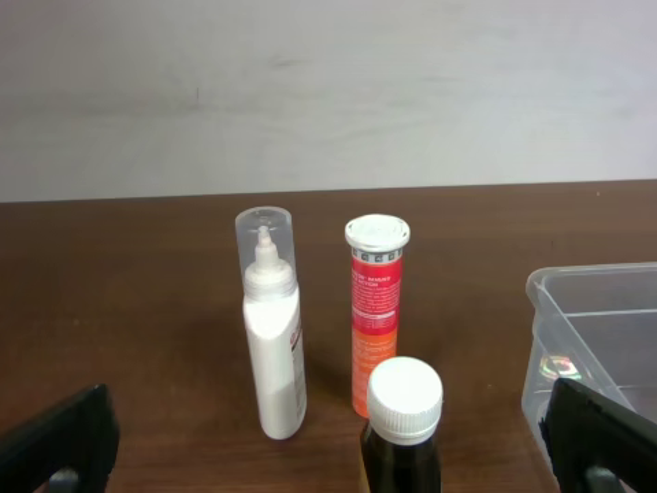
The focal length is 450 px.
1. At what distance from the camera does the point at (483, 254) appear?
Around 18.6 inches.
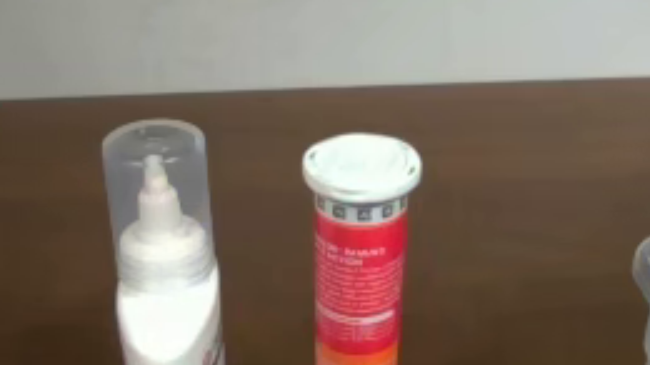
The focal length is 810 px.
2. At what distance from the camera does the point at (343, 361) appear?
Around 10.4 inches.
